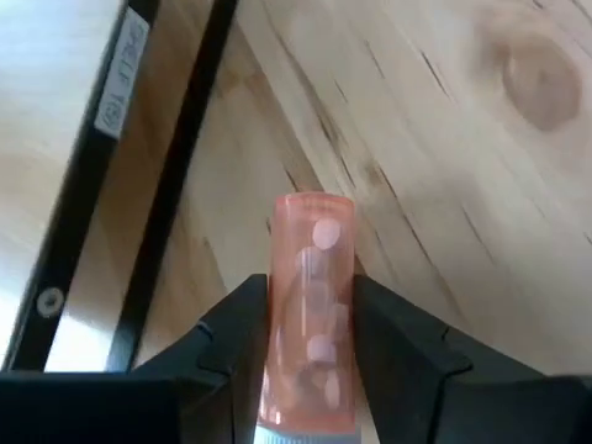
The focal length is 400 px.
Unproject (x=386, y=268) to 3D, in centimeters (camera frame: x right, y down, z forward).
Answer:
(2.7, 1.4, 11.9)

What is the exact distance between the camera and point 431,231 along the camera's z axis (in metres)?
0.117

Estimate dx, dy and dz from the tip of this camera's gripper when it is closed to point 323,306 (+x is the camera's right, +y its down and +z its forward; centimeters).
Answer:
(0.1, 0.1, -1.0)

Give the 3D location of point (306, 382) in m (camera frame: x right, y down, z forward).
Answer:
(0.002, 0.040, 0.098)

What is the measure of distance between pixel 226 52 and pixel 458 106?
0.089 m

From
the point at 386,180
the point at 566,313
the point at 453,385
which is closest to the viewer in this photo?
the point at 453,385

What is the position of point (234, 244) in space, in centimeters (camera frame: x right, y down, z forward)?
(-2.2, 0.8, 13.9)

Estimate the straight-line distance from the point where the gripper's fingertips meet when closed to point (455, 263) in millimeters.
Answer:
40

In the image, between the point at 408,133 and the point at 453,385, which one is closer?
the point at 453,385

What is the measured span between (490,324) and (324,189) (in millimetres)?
62

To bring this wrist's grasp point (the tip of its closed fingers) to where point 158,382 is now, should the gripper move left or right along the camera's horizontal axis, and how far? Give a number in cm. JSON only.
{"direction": "left", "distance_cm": 1.7}

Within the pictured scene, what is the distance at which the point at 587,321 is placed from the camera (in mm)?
99

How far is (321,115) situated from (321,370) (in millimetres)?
84

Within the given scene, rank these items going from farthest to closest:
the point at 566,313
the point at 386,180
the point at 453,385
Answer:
the point at 386,180 → the point at 566,313 → the point at 453,385

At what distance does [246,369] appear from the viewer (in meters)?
0.067

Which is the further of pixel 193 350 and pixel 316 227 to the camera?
pixel 316 227

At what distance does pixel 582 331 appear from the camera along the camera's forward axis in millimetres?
99

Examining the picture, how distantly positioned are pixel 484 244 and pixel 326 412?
0.061 metres

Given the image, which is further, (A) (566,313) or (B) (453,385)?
(A) (566,313)

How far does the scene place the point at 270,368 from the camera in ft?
0.329

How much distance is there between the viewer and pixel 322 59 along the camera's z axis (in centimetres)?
14.3

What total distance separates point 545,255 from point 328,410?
68 mm

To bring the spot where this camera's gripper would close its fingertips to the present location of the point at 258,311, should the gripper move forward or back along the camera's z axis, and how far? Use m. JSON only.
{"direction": "back", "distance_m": 0.028}

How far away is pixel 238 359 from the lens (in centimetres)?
6.2

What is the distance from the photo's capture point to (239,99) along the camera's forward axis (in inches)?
5.93

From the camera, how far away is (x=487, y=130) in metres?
0.117

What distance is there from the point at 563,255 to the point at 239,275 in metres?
0.094
